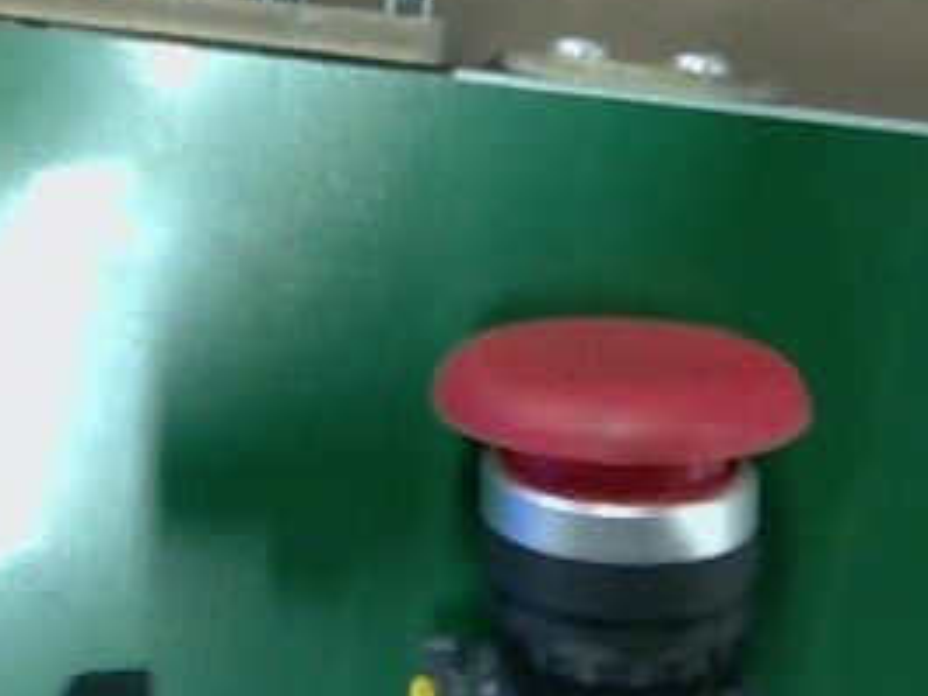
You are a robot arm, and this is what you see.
### What size is the red-capped button along its longest edge in inches?
around 1.7 inches

### what is distance of the red-capped button to the camera
Answer in inches.
around 7.1 inches

